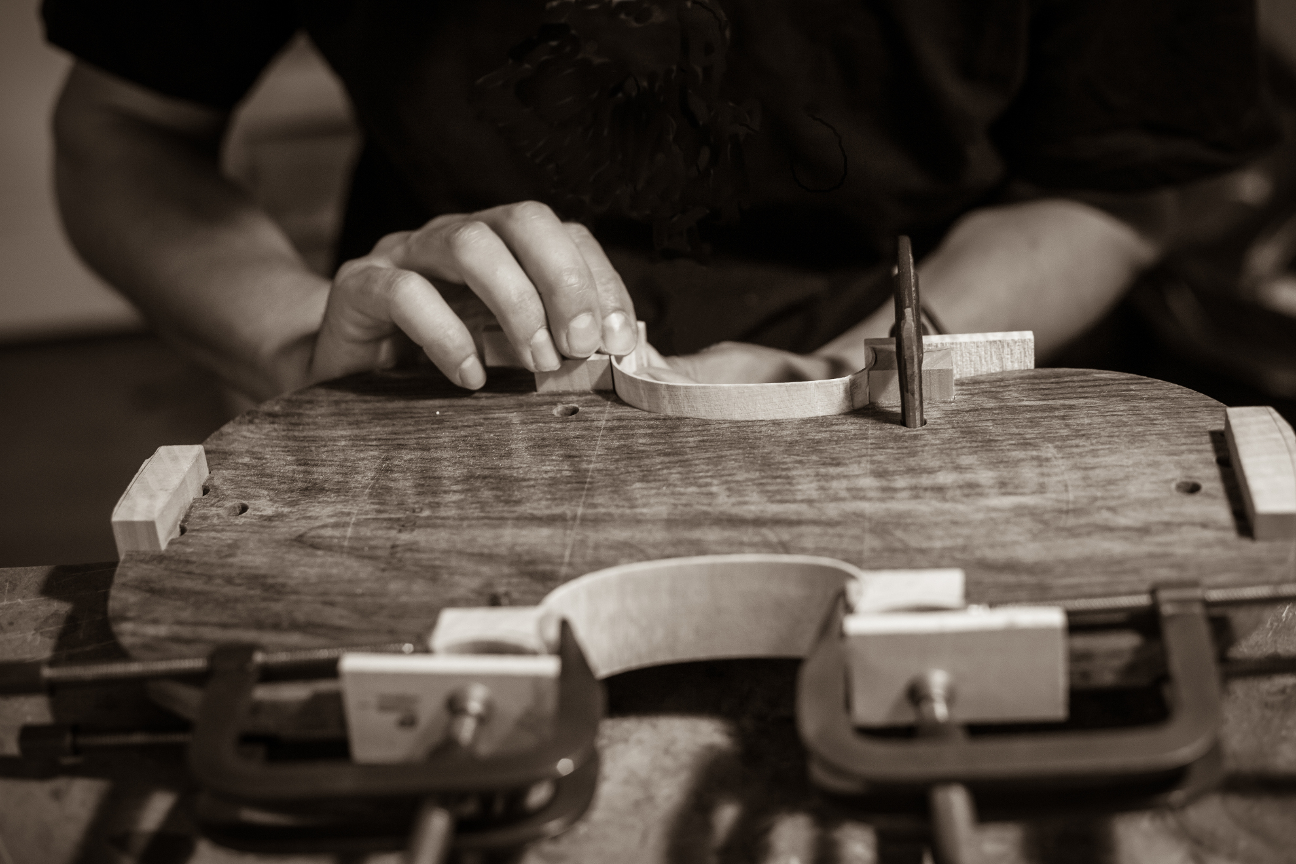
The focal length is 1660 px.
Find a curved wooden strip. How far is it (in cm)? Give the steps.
Location: (699, 609)
Endpoints: (543, 607), (862, 578)
Size in the image = √((862 - 543)² + (607 - 578)²) = 320 px
Actual size ≈ 9.1 cm
Depth = focal length × actual size / size in the image = 1660 × 9.1 / 320 = 47.2 cm
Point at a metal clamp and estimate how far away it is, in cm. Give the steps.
Location: (1027, 751)
Endpoints: (805, 743), (1217, 713)
Size in the image = √((1217 - 805)² + (743 - 713)²) = 413 px
Actual size ≈ 9.9 cm
Depth = focal length × actual size / size in the image = 1660 × 9.9 / 413 = 39.8 cm
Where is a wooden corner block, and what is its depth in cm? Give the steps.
Location: (967, 653)
Endpoints: (847, 664), (1065, 661)
Size in the image = √((1065 - 847)² + (664 - 661)²) = 218 px
Actual size ≈ 5.5 cm
Depth = focal length × actual size / size in the image = 1660 × 5.5 / 218 = 41.9 cm
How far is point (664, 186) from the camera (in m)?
0.612
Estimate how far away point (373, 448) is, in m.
0.558
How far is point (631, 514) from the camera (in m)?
0.497
